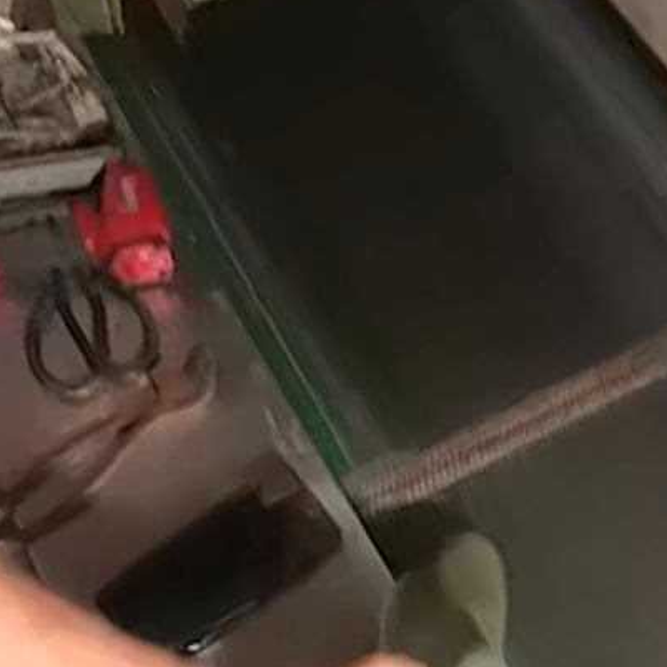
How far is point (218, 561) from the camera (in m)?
0.682
